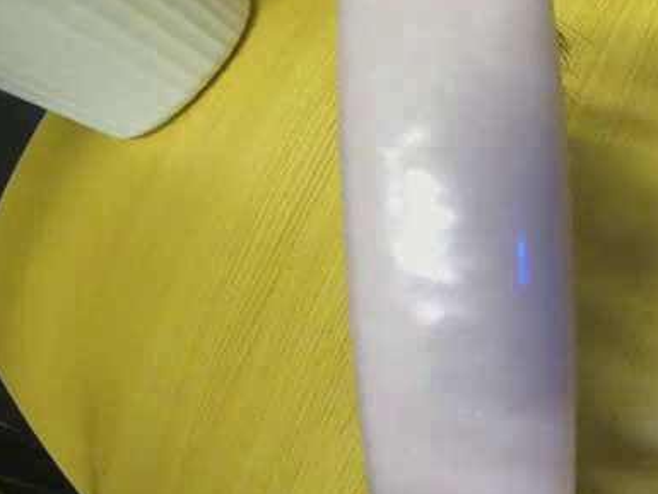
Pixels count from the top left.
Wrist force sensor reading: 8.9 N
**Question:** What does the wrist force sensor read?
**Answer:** The wrist force sensor reads 8.9 N.

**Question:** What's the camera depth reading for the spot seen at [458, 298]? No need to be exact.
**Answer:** 8cm

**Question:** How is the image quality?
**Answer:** The image is soft and a bit blurry, with a bright glare in the middle.

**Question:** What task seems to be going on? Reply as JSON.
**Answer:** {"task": "unclear, possibly tabletop object handling"}

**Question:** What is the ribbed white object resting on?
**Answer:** A yellow surface

